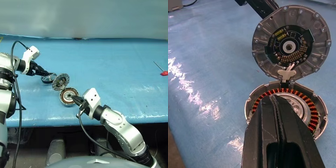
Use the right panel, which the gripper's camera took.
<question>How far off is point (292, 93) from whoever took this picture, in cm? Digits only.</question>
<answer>19.1</answer>
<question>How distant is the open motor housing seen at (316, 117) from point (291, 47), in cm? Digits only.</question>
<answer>9.1</answer>
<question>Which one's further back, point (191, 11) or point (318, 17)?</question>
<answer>point (191, 11)</answer>
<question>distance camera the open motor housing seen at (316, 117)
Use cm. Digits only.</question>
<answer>16.0</answer>
